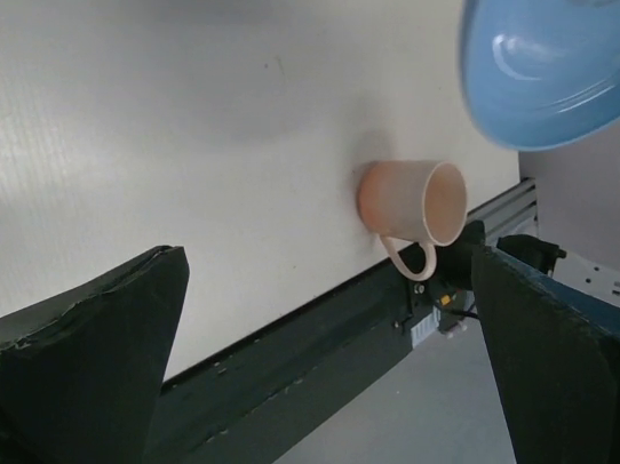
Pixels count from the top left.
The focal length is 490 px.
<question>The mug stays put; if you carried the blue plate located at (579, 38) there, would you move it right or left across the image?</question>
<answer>left</answer>
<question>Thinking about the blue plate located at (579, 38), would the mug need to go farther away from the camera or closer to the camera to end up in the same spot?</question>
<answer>closer</answer>
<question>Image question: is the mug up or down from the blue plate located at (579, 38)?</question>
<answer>down</answer>
